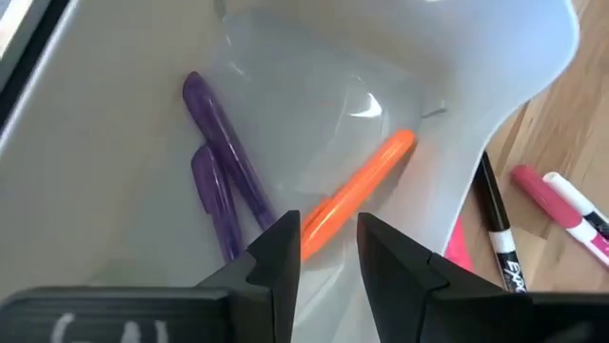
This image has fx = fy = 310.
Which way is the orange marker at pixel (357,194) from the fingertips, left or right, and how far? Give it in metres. Right: 0.015 metres
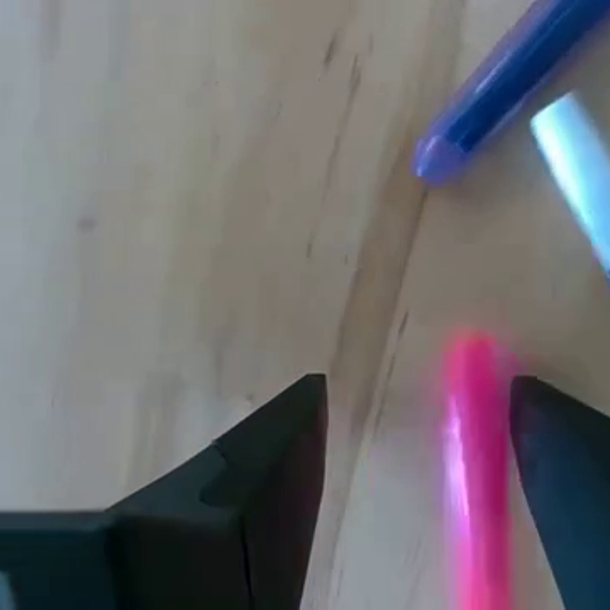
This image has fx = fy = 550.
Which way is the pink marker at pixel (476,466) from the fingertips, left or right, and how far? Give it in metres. Right: 0.010 metres
